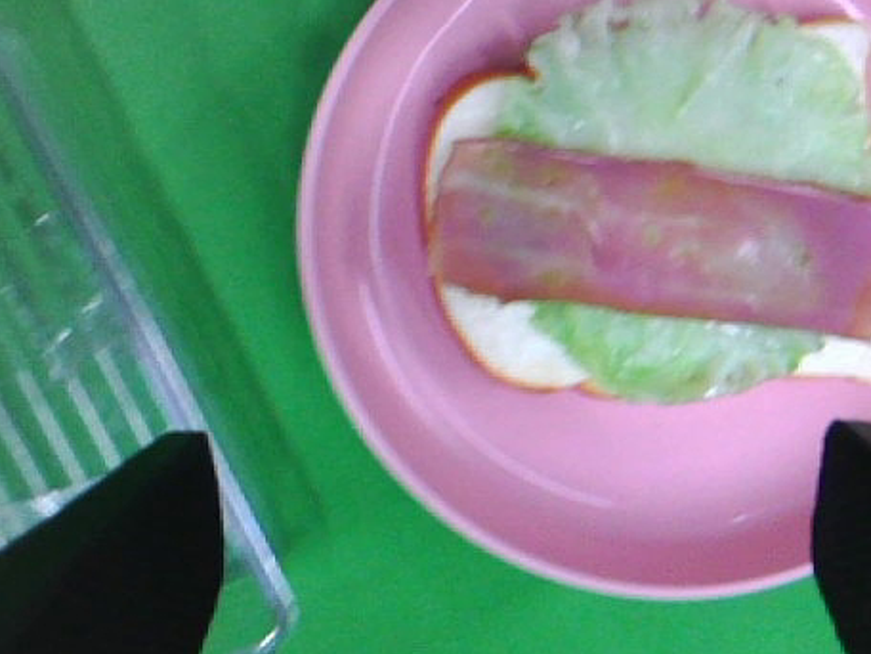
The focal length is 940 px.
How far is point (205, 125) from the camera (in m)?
0.270
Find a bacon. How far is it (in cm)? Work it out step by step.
Location: (533, 220)
Opposite edges: (650, 313), (670, 161)
Size in the image = sqrt((670 - 650)^2 + (313 - 161)^2) = 153 px
Real size ≈ 4.2 cm
Depth = focal length * real size / size in the image = 940 * 4.2 / 153 = 25.8 cm
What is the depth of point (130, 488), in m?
0.099
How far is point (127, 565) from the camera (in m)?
0.093
